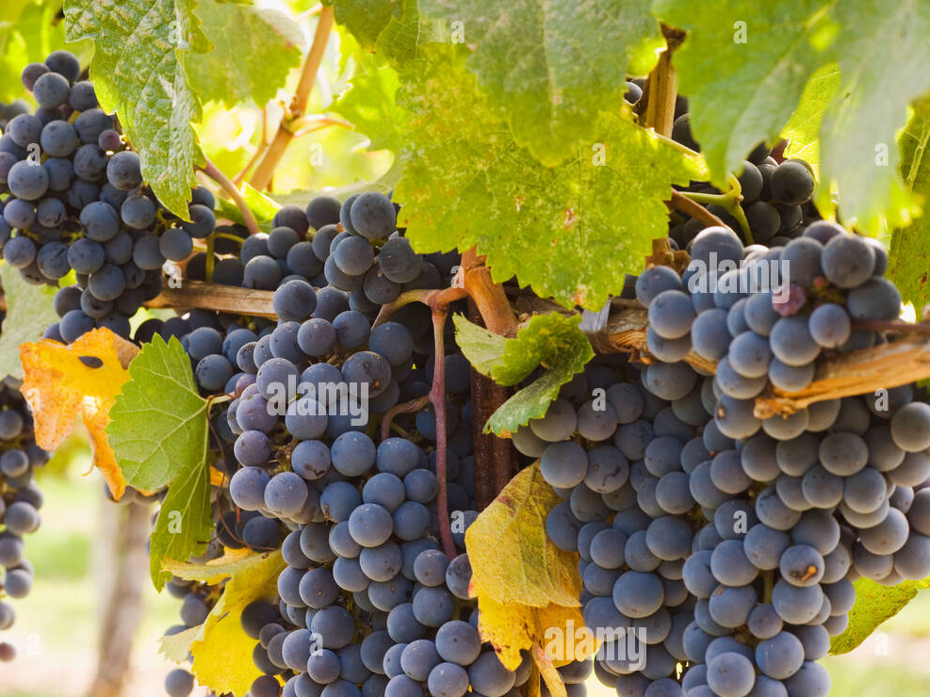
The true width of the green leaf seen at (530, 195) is 0.084 metres.
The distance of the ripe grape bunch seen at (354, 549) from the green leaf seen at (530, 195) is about 0.125 metres.
